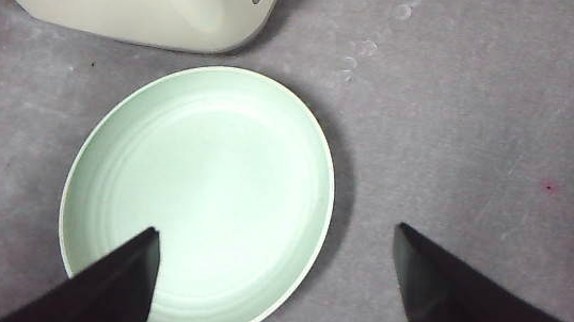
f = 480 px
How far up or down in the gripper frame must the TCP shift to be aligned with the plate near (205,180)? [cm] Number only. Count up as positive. -9.8
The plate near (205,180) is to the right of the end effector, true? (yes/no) no
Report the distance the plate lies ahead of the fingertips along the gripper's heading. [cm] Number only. 21.8
